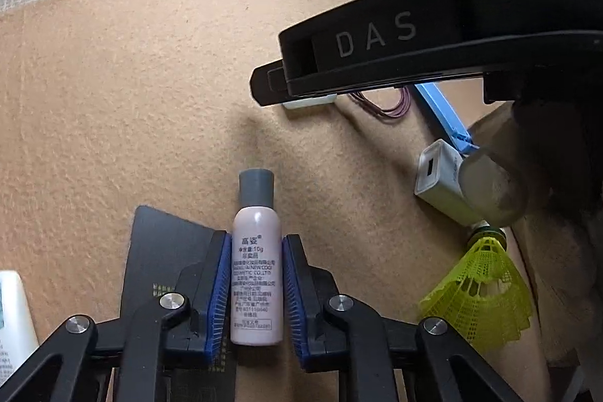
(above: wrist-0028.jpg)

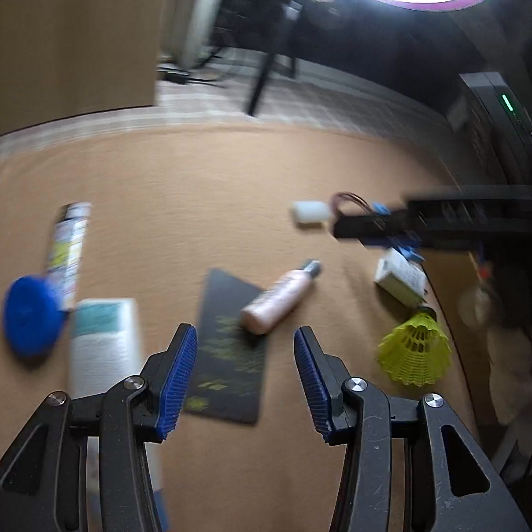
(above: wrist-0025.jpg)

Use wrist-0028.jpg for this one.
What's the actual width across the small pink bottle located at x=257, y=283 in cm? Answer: ~1.9 centimetres.
